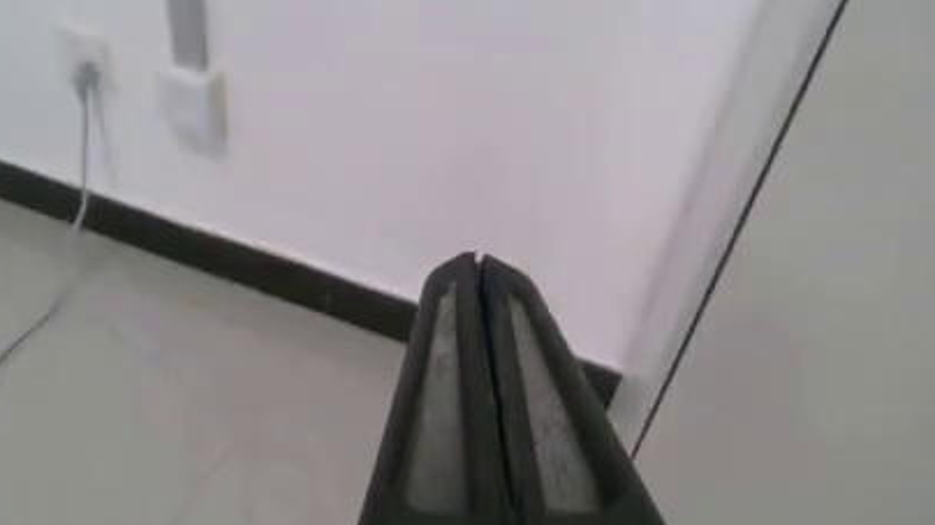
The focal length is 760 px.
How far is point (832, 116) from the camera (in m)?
0.33
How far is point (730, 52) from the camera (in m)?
0.56
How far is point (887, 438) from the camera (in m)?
0.43
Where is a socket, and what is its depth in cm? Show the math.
Position in the image: (190, 86)
Edges: (165, 112), (223, 112)
Size in pixels = 223 - 165 = 58 px
True size ≈ 6.1 cm
Depth = focal length * true size / size in pixels = 760 * 6.1 / 58 = 79.9 cm
